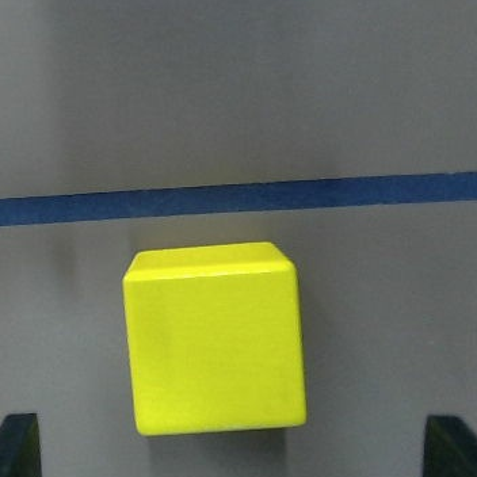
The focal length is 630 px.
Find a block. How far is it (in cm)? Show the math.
Location: (212, 310)
Endpoints: (129, 345), (300, 332)
Span in the image = sqrt((300 - 129)^2 + (345 - 332)^2) = 171 px
Real span: about 5.1 cm
Depth = focal length * real span / span in the image = 630 * 5.1 / 171 = 18.8 cm
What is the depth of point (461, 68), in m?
0.225
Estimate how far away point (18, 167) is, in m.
0.233
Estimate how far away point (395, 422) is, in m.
0.242
